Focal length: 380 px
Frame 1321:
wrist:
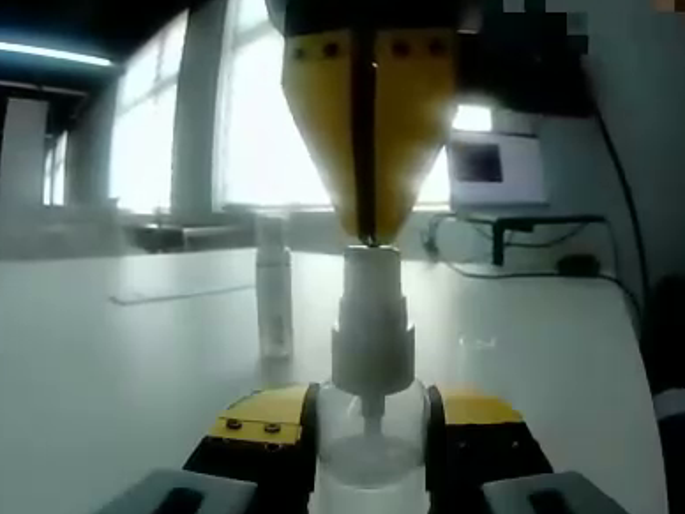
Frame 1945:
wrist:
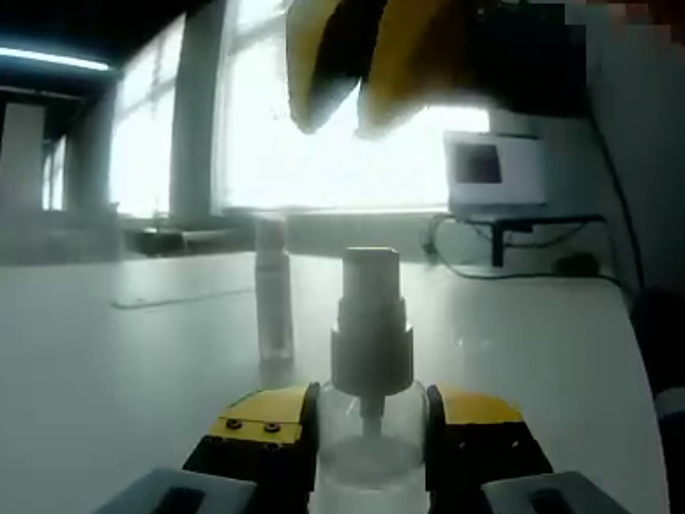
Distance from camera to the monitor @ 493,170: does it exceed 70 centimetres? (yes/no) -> yes
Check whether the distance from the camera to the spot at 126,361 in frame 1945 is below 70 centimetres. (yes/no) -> yes
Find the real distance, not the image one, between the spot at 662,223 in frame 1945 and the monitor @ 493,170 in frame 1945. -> 60.5 centimetres
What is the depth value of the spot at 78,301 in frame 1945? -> 47.4 centimetres
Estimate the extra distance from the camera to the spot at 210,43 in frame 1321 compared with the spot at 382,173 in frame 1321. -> 227.1 centimetres
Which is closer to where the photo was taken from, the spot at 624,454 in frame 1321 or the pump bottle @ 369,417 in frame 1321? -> the pump bottle @ 369,417 in frame 1321
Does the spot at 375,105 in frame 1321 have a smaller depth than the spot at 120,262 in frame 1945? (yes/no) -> yes
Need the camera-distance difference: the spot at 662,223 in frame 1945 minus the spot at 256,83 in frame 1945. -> -123.7 centimetres
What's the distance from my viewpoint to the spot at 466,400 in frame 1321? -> 9.3 centimetres
